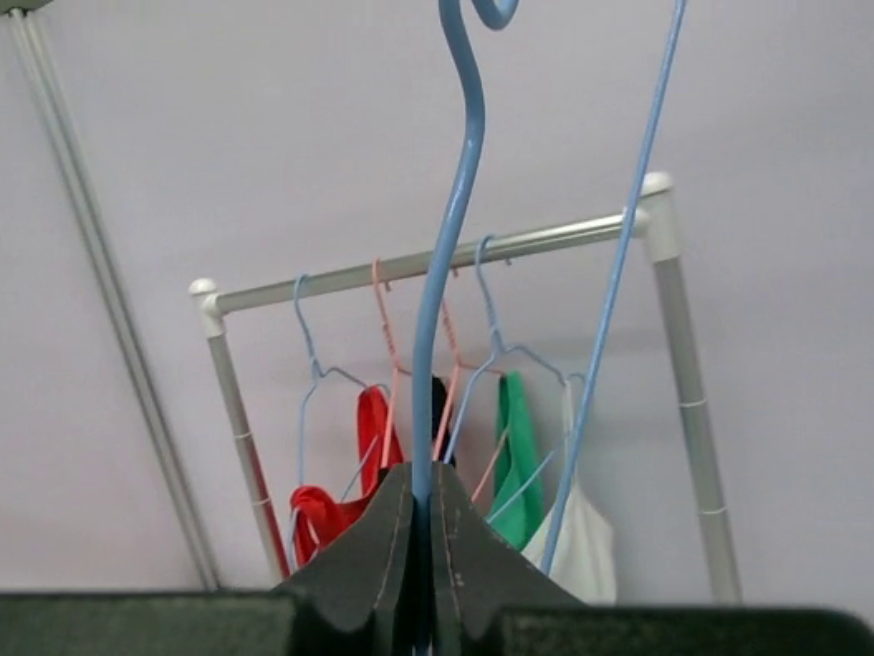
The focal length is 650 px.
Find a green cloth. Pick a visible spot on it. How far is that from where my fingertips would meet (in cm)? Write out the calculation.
Where the fingertips would meet: pixel (421, 482), depth ≈ 14.9 cm
Green cloth: pixel (518, 520), depth ≈ 64.5 cm
Forward = object depth − fingertip depth = 64.5 − 14.9 = 49.6 cm
Right of the fingertips ≈ 9.3 cm
Down from the fingertips ≈ 9.7 cm
Straight-line distance = √(forward² + right² + down²) = √(49.6² + 9.3² + 9.7²) = 51.4 cm
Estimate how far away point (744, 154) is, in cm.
60.9
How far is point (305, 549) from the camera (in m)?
0.568
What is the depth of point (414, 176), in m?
0.753
